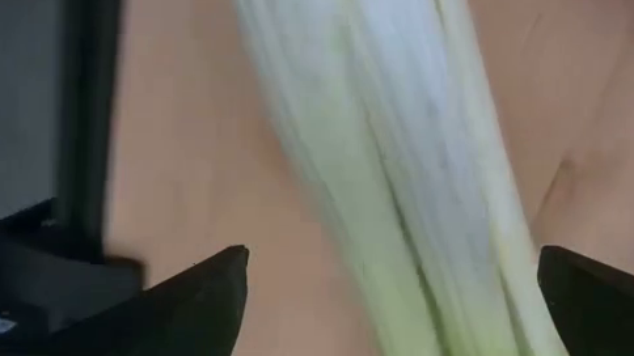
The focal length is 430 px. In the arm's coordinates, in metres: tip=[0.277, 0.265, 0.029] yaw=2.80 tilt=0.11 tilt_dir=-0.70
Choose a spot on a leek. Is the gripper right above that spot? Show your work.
Leek: pixel (355, 15)
Where the gripper would land: (400, 212)
Gap right in the picture ~ -0.015 m
Gap up in the picture ~ 0.061 m
Picture right, in the arm's axes = (cos(yaw), sin(yaw)) = (cos(2.80), sin(2.80)) = (-0.942, 0.335)
Picture up, in the arm's axes = (-sin(yaw), cos(yaw)) = (-0.335, -0.942)
Move = gap right * picture right + gap up * picture up = -0.015 * (-0.942, 0.335) + 0.061 * (-0.335, -0.942) = (-0.006, -0.062) m
Goal = tip + move = (0.277, 0.265) + (-0.006, -0.062) = (0.271, 0.203) m
Distance to move = sqrt((-0.006)**2 + (-0.062)**2) = 0.062 m
Lined up (within 0.02 m)? 0.062 >= 0.02, so no
